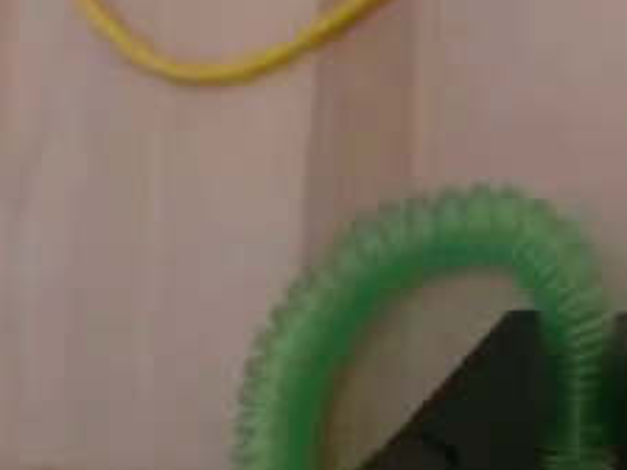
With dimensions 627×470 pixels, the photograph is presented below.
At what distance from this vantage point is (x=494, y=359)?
0.287 feet

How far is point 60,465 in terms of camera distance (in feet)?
0.42

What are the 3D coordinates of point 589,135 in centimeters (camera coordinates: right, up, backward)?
(3.5, 1.3, -11.1)

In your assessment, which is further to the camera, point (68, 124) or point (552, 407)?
point (68, 124)

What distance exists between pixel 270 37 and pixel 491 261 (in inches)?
1.72

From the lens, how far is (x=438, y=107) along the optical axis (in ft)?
0.39

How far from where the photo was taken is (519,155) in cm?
11.4

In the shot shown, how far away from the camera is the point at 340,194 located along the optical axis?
120 millimetres

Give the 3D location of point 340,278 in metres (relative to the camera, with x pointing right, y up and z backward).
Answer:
(0.004, -0.005, -0.115)

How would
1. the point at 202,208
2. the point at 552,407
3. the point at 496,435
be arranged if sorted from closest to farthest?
the point at 496,435, the point at 552,407, the point at 202,208

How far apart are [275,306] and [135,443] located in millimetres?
25

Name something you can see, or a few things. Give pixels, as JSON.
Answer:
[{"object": "green coiled band", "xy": [424, 216]}]

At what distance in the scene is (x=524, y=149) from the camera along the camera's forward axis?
4.47 inches

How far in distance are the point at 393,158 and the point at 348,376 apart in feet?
0.09

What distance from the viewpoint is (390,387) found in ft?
0.38

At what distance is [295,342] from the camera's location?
0.12 meters

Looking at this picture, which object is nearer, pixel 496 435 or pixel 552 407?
pixel 496 435
